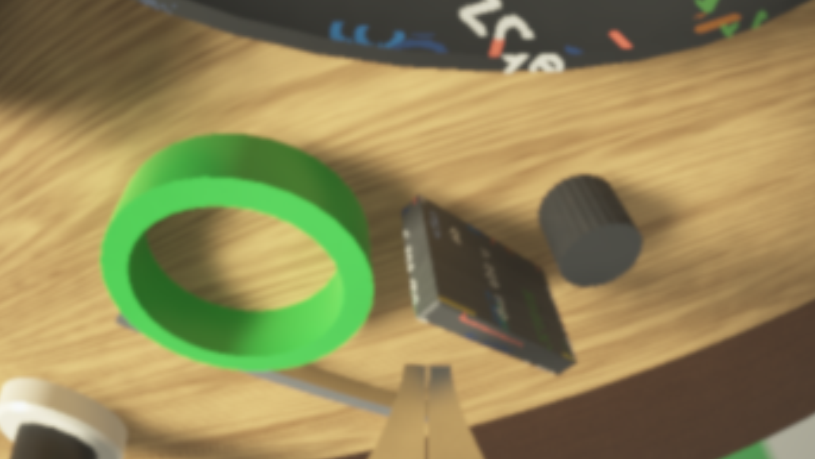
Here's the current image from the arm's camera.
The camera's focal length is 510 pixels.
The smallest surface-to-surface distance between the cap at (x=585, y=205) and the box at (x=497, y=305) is 1.4 cm.
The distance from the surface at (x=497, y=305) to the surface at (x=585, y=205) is 4.5 cm.
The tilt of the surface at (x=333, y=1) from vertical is 45°.
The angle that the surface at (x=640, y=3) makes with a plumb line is 47°.
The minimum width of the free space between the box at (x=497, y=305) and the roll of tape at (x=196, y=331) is 1.3 cm.
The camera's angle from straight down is 42°.
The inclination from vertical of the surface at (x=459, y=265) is 0°.
